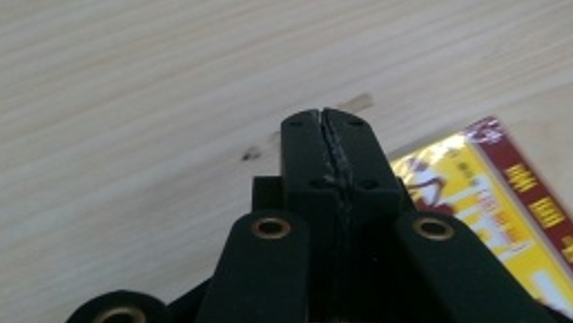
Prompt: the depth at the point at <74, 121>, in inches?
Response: Around 6.4 inches

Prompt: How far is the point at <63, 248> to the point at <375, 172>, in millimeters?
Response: Around 103 millimeters

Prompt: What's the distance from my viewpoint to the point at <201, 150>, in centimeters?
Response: Around 15.9 centimeters

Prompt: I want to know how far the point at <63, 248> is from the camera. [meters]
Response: Around 0.145 meters

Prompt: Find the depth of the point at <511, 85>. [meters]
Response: Around 0.174 meters

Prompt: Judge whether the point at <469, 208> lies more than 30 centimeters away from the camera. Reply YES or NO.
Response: NO

